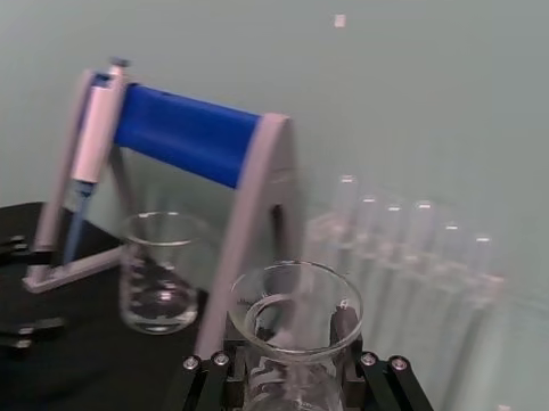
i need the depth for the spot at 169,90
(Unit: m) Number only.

0.584

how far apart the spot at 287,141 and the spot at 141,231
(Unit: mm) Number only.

248

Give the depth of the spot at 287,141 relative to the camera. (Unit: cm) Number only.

38.8

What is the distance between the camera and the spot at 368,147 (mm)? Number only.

427

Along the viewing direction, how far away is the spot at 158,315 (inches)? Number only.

20.1

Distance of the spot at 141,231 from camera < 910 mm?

Yes.

